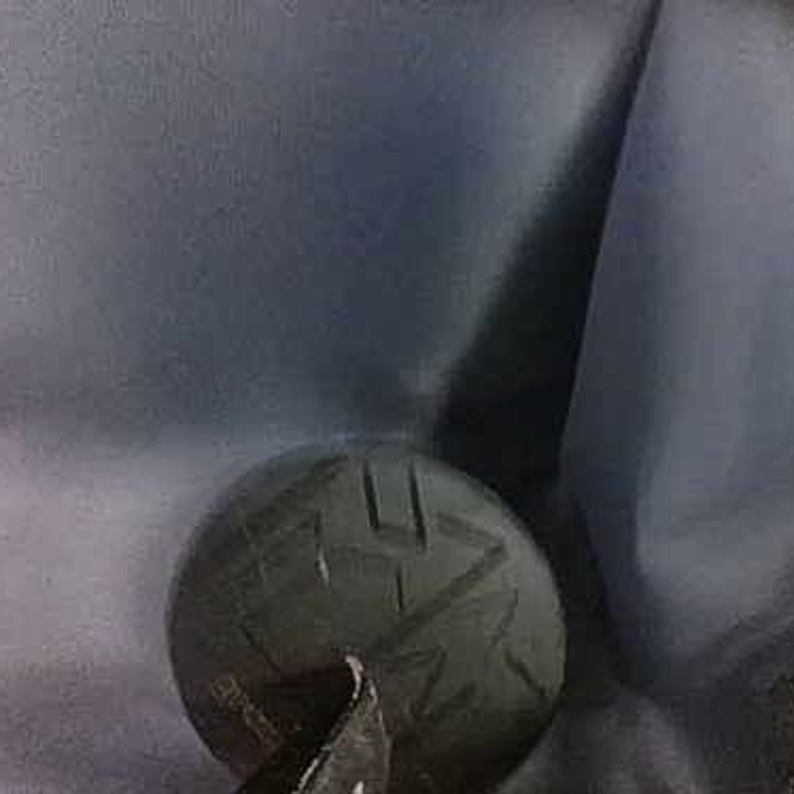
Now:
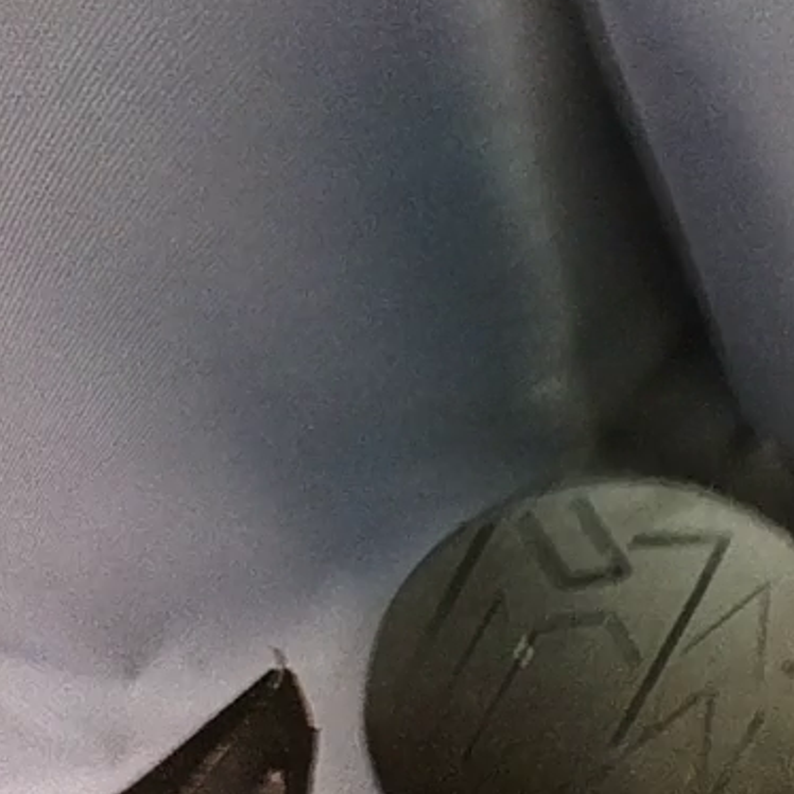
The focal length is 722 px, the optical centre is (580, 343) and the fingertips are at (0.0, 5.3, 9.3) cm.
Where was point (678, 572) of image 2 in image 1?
[457, 554]
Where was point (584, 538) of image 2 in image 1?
[401, 500]
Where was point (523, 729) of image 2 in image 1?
[294, 623]
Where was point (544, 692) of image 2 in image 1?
[322, 602]
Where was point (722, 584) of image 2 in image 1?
[488, 580]
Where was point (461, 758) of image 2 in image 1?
[237, 625]
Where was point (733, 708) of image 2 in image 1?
[456, 674]
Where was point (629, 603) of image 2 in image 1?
[412, 562]
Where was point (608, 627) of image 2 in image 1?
[389, 573]
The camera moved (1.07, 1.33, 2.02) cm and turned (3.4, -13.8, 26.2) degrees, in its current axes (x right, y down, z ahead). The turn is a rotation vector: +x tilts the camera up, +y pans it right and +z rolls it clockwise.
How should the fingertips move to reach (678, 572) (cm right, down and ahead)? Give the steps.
In image 1: (457, 554)
Lens distortion: too large to triangulate
Estimated depth ≈ 8.3 cm
Right of the camera = (x - centre x) × depth / focal length = (678 - 580) × 8.3 / 722 = 1.1 cm
Down from the camera = (y - centre y) × depth / focal length = (572 - 343) × 8.3 / 722 = 2.6 cm
From the fingertips = (right, down, depth) - fingertips = (1.1, 2.6, 8.3) - (0.0, 5.3, 9.3) = (1.1, -2.7, -1.0) cm
If I closed now, would that point be between the fingertips? no
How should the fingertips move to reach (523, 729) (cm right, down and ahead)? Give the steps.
In image 1: (294, 623)
Lens distortion: too large to triangulate
Estimated depth ≈ 7.9 cm
Right of the camera ≈ -0.7 cm
Down from the camera ≈ 4.7 cm
From the fingertips = (right, down, depth) - fingertips = (-0.7, 4.7, 7.9) - (0.0, 5.3, 9.3) = (-0.7, -0.6, -1.4) cm
If I closed now, would that point be between the fingertips? maybe
